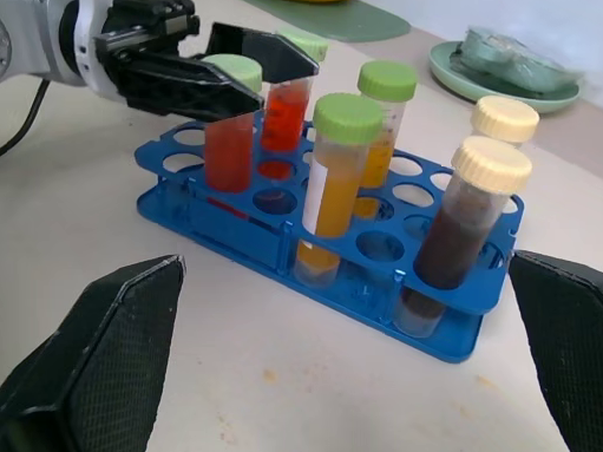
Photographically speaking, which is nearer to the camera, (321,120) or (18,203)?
(321,120)

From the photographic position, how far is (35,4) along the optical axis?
26.2 centimetres

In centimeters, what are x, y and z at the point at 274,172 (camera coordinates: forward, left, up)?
(32.3, 1.9, 3.6)

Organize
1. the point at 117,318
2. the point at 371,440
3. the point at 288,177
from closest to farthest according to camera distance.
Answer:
1. the point at 117,318
2. the point at 371,440
3. the point at 288,177

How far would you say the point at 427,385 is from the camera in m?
0.25

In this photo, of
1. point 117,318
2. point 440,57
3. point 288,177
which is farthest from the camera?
point 440,57

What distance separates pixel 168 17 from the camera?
0.871 feet

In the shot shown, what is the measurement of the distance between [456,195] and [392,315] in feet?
0.28

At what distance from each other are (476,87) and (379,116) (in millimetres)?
365

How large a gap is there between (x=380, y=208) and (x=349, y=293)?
0.203 ft

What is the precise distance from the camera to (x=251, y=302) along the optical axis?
0.917 feet

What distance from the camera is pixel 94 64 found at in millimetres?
251

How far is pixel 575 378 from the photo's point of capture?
7.5cm

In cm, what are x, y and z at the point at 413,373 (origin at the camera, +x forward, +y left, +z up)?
(25.4, -6.2, -8.1)

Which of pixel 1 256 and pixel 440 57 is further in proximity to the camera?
pixel 440 57

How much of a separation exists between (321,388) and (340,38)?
57.0cm

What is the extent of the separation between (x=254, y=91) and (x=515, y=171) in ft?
0.44

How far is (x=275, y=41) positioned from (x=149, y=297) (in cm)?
24.0

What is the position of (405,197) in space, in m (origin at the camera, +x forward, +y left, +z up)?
(0.332, -0.073, 0.020)

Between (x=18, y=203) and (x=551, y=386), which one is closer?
(x=551, y=386)

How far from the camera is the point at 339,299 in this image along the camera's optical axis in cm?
28.1

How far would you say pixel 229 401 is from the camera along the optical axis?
9.02 inches

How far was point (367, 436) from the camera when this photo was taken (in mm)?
223
